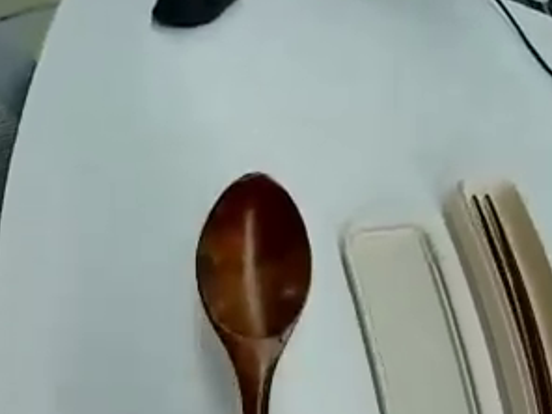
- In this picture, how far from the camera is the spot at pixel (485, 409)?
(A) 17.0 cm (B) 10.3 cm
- (A) 17.0 cm
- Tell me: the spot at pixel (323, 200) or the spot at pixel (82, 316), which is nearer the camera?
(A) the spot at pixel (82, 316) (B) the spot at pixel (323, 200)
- (A) the spot at pixel (82, 316)
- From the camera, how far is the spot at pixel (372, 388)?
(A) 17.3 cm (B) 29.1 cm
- (A) 17.3 cm
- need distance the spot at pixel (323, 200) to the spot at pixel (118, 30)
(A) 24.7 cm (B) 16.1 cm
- (A) 24.7 cm
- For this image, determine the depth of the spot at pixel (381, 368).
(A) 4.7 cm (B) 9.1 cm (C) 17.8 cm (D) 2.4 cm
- (C) 17.8 cm
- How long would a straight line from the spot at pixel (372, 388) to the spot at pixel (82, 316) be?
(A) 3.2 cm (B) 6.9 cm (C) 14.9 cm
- (C) 14.9 cm
